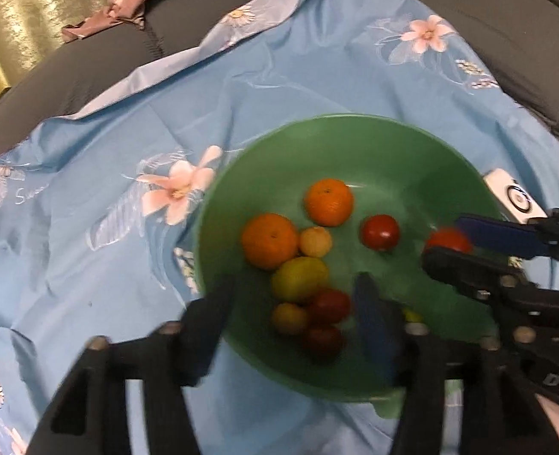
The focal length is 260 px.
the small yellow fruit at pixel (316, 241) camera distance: 20.4 centimetres.
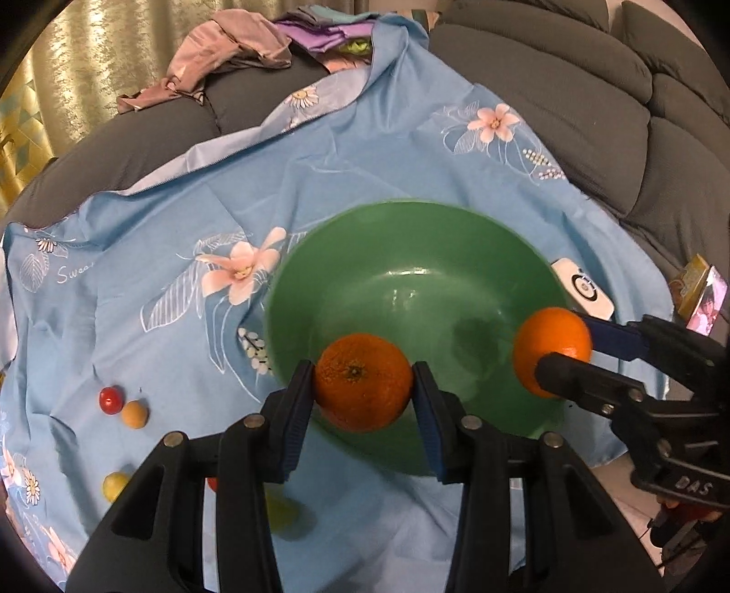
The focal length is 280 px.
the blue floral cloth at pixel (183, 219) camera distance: 34.3 centimetres.
